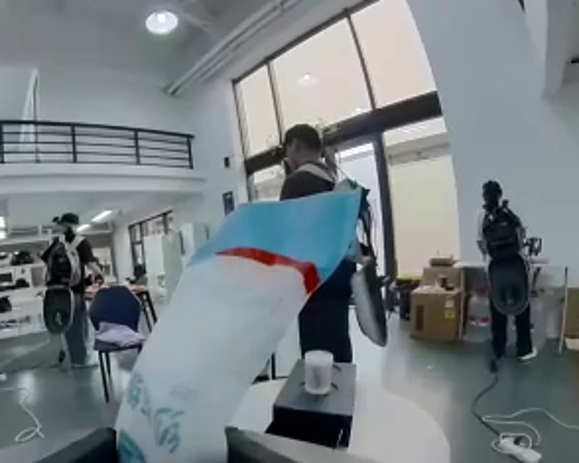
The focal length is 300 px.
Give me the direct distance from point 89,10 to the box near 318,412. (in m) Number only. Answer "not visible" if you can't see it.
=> 6.85
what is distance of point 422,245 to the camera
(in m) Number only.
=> 4.21
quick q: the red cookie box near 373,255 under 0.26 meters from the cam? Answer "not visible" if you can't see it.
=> not visible
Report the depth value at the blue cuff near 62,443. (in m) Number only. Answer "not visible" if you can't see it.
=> not visible
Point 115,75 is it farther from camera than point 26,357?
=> yes
